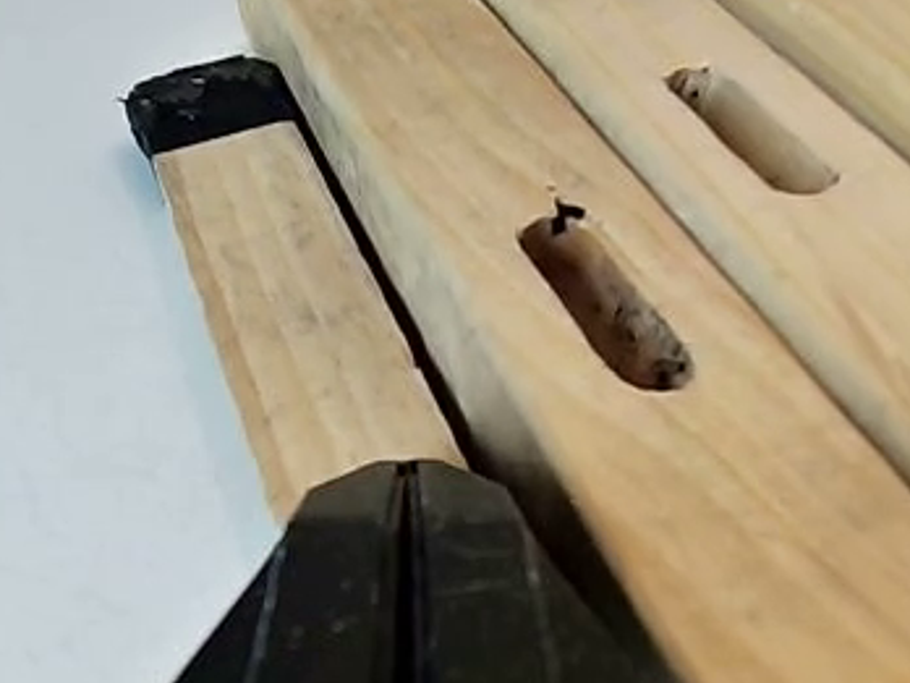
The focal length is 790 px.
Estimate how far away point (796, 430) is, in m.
0.09
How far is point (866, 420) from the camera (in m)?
0.09
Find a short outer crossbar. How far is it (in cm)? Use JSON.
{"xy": [288, 297], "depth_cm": 11.4}
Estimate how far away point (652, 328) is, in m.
0.10
